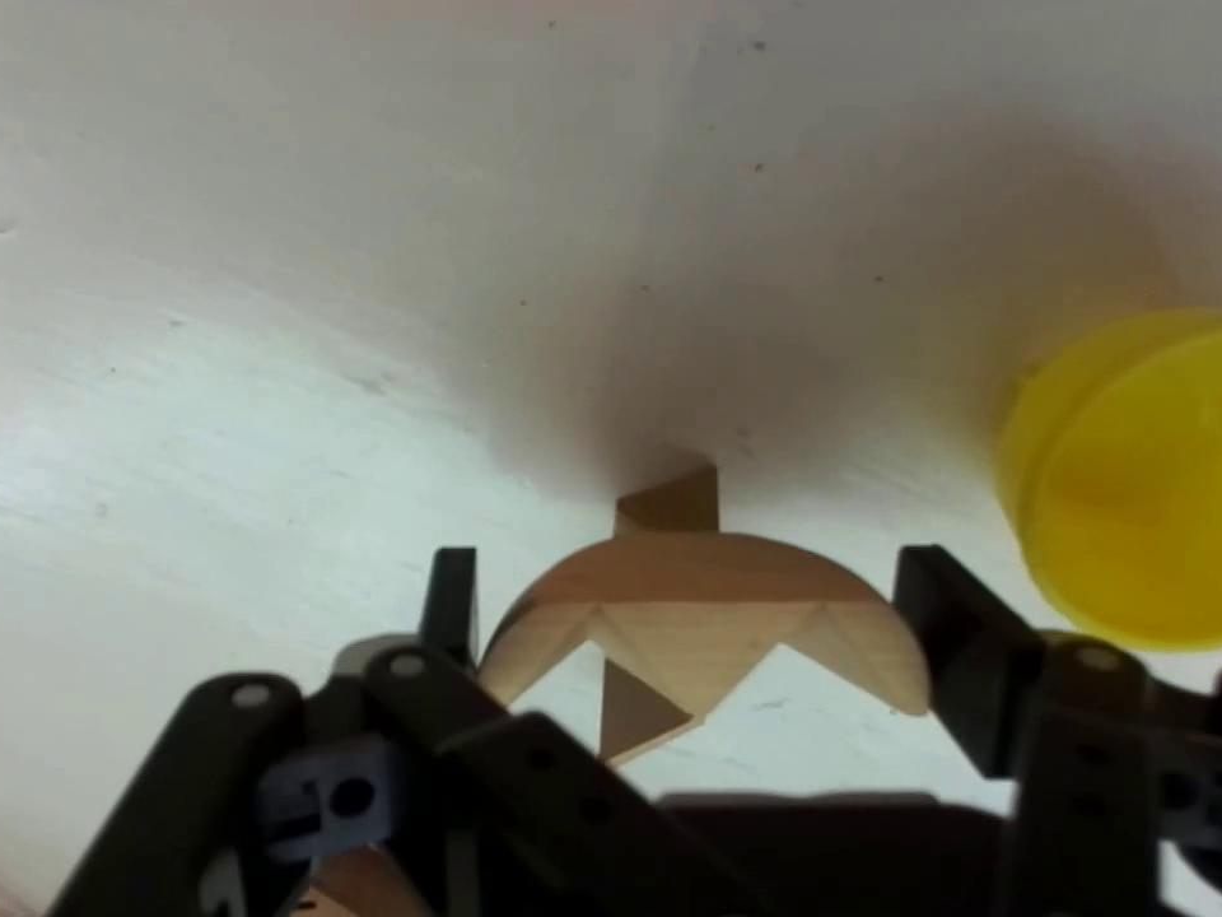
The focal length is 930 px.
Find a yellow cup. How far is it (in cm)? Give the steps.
Position in the image: (1166, 431)
Edge pixels: (1162, 312), (1162, 648)
Span in the image = 648 − 312 = 336 px
Real span ≈ 5.6 cm
Distance from the camera = focal length × real span ÷ span in the image = 930 × 5.6 ÷ 336 = 15.5 cm
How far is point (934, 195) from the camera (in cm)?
16.9
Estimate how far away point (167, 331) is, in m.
0.193
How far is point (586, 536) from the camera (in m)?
0.202
